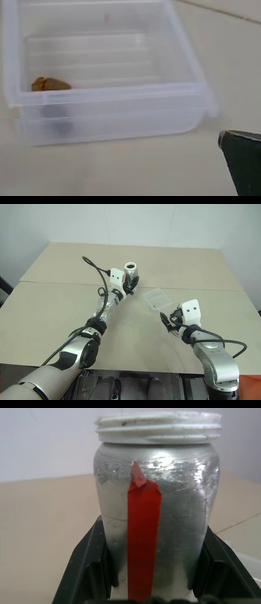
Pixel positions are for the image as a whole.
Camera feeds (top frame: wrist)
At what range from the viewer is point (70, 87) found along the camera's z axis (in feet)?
0.719

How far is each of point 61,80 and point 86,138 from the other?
4.4cm

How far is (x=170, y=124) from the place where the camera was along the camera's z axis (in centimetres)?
20.6

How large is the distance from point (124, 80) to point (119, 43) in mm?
31

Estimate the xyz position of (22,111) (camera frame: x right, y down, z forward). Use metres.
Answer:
(-0.052, 0.007, 0.172)

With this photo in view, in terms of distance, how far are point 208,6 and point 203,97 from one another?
123mm

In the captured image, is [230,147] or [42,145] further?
[42,145]

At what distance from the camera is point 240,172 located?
96 millimetres

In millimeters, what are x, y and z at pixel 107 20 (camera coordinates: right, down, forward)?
(-17, -55, 259)

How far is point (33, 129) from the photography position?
186 mm

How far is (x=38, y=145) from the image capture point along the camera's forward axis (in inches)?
7.38

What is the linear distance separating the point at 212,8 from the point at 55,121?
0.173 meters

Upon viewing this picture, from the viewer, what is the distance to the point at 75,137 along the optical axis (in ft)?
0.634

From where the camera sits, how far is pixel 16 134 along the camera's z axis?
0.190 meters

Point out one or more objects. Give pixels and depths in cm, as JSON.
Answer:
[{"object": "box", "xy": [97, 54], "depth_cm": 23.9}]

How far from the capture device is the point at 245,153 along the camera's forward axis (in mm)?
93

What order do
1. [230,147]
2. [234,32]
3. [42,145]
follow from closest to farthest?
[230,147], [42,145], [234,32]

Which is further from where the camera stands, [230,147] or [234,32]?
[234,32]
